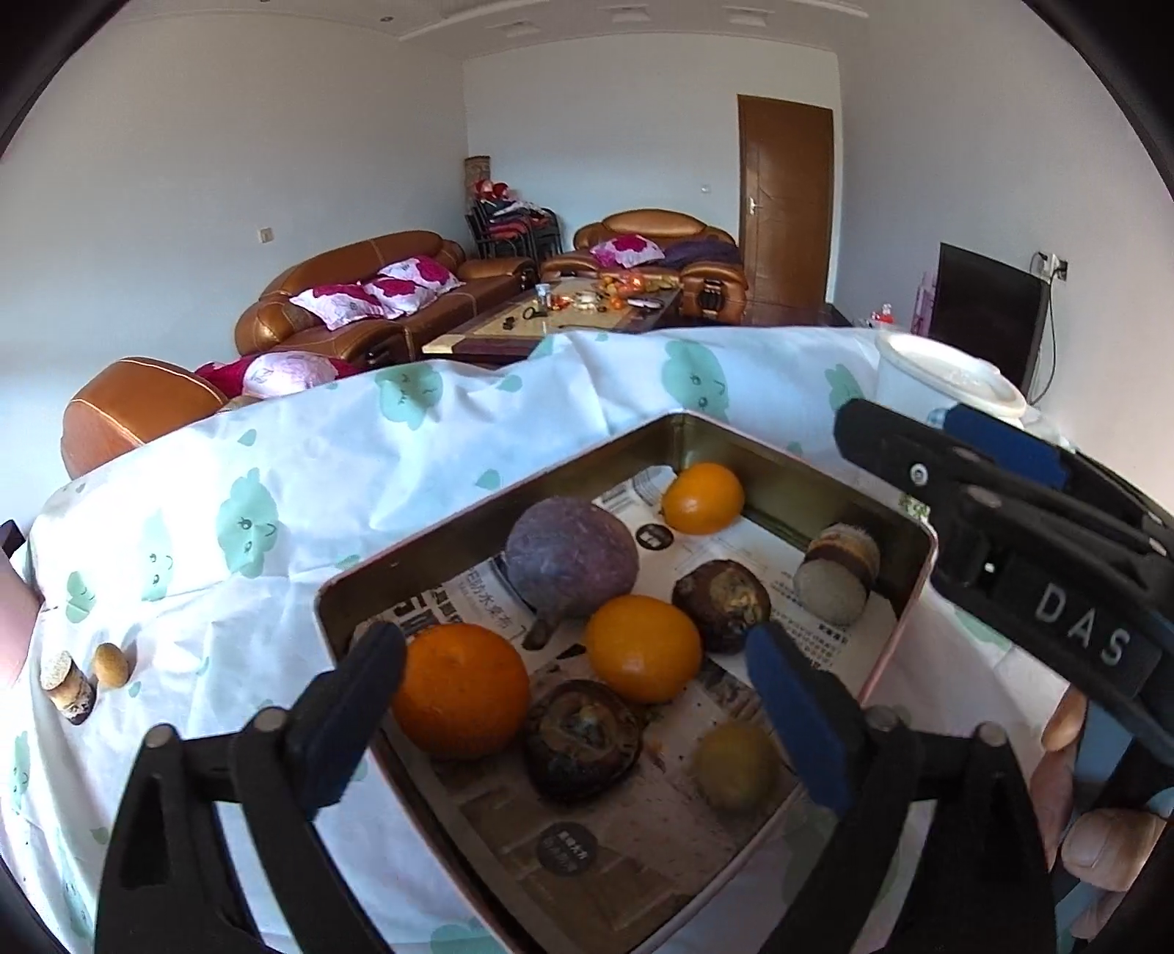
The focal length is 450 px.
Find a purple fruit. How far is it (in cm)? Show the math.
Pixel: (571, 555)
Endpoints: (512, 590), (622, 523)
Span in the image = sqrt((622 - 512)^2 + (590 - 523)^2) = 129 px
Actual span ≈ 4.8 cm
Distance = focal length * actual span / span in the image = 450 * 4.8 / 129 = 16.7 cm
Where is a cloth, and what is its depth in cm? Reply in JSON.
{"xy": [294, 470], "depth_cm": 21.9}
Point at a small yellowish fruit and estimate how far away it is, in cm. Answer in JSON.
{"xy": [735, 763], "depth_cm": 11.3}
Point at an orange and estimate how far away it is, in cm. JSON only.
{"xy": [461, 690], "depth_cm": 12.1}
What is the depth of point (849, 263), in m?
2.958
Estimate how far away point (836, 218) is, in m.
2.998
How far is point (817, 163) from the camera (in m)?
2.732
